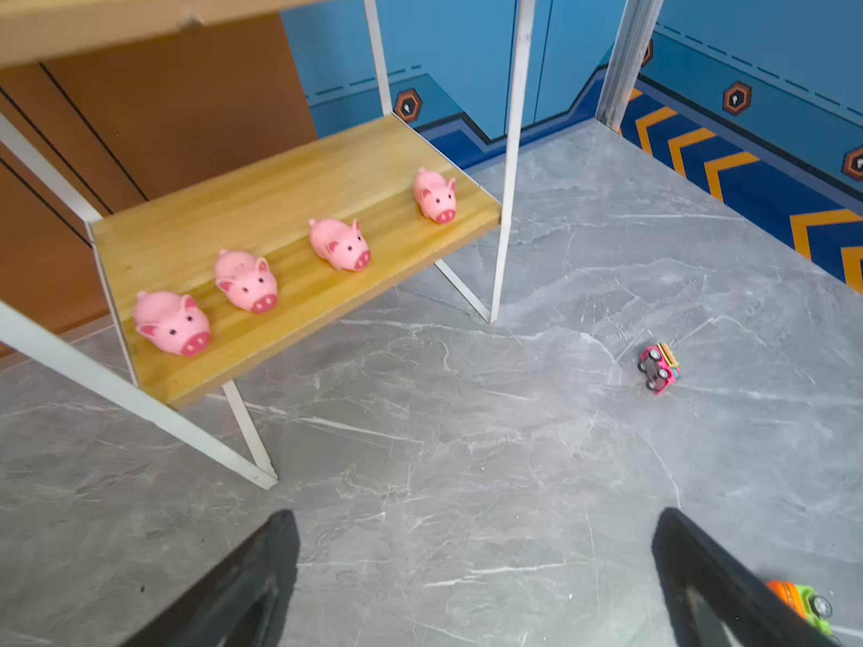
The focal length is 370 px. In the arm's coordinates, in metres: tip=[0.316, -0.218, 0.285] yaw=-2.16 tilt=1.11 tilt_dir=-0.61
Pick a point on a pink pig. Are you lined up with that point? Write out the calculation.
Pink pig: at (170, 319)
Where the gripper would land if lowered vertically: (461, 592)
Gap right in the picture ≈ -0.183 m
Gap up in the picture ≈ 0.122 m
Picture right, in the arm's axes = (cos(yaw), sin(yaw)) = (cos(-2.16), sin(-2.16)) = (-0.556, -0.831)
Picture up, in the arm's axes = (-sin(yaw), cos(yaw)) = (0.831, -0.556)
Move = gap right × picture right + gap up × picture up = -0.183 × (-0.556, -0.831) + 0.122 × (0.831, -0.556) = (0.203, 0.084) m
New position = tip + move = (0.316, -0.218) + (0.203, 0.084) = (0.519, -0.134) m
Distance to move = √(0.203² + 0.084²) = 0.220 m
Lined up (within 0.02 m)? 0.220 ≥ 0.02, so no
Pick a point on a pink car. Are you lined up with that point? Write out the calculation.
Pink car: at (657, 362)
Where the gripper would land if lowered vertically: (461, 592)
Gap right in the picture ≈ 0.216 m
Gap up in the picture ≈ 0.196 m
Picture right, in the arm's axes = (cos(yaw), sin(yaw)) = (cos(-2.16), sin(-2.16)) = (-0.556, -0.831)
Picture up, in the arm's axes = (-sin(yaw), cos(yaw)) = (0.831, -0.556)
Move = gap right × picture right + gap up × picture up = 0.216 × (-0.556, -0.831) + 0.196 × (0.831, -0.556) = (0.043, -0.288) m
New position = tip + move = (0.316, -0.218) + (0.043, -0.288) = (0.359, -0.506) m
Distance to move = √(0.043² + (-0.288)²) = 0.291 m
Lined up (within 0.02 m)? 0.291 ≥ 0.02, so no
